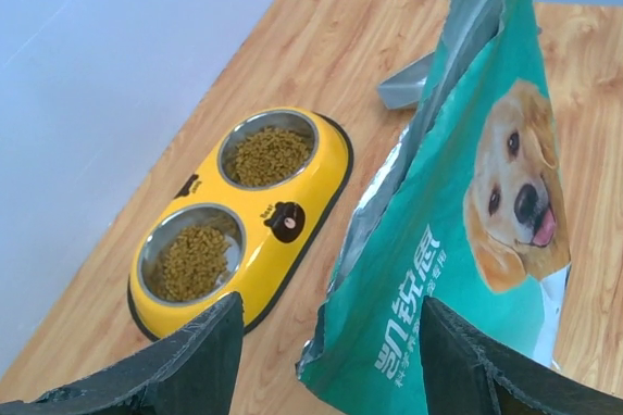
In the gripper's forward direction, the gap from the tips to the pet food at pixel (459, 234) measures 2.3 in.
In the photo, the pet food at pixel (459, 234) is found to the right of the gripper.
Measured against the claw, the yellow feeder at pixel (270, 217) lies left.
The yellow feeder at pixel (270, 217) appears at a camera distance of 21.8 in.
